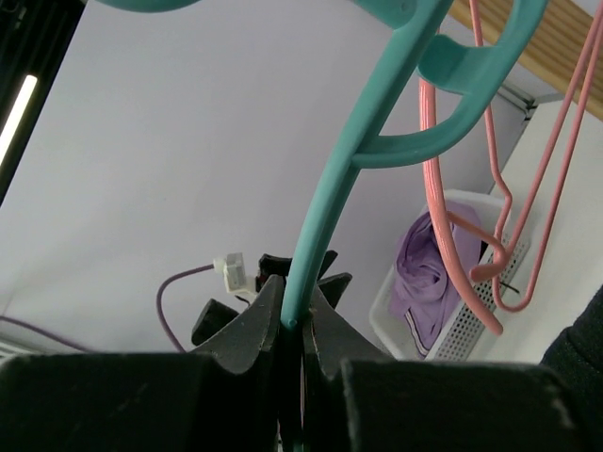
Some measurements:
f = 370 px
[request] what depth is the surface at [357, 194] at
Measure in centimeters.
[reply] About 86.8 centimeters.
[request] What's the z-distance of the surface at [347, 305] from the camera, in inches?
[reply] The depth is 36.4 inches.
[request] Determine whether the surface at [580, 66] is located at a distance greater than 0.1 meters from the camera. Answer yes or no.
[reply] Yes
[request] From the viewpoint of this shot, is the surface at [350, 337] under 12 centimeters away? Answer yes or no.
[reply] Yes
